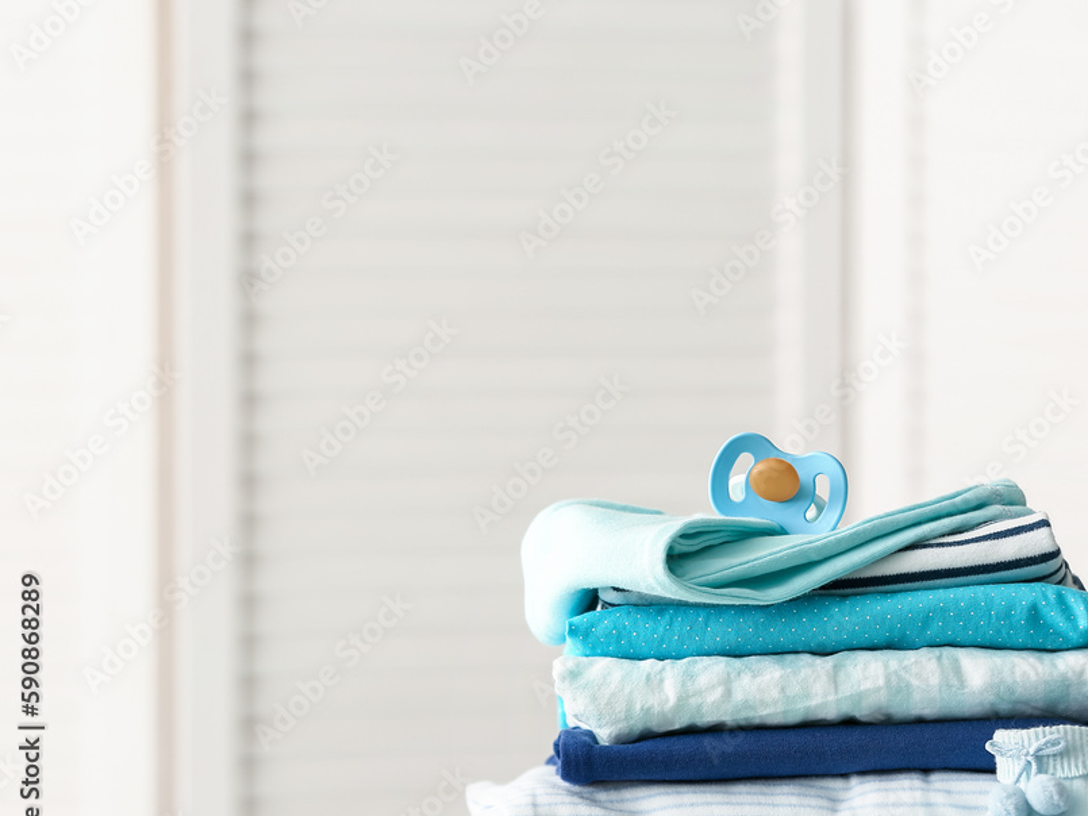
Guess how far the mint green folded garment at 834,689 is from the lens. [cm] Leave out the unit.
Answer:
55.6
Guess how far the navy blue folded garment at 802,751 is from the lens. [cm] Leave out the unit.
Answer:
55.6
Guess how far the pacifier is from the lens. [cm] Leave out the unit.
Answer:
61.6
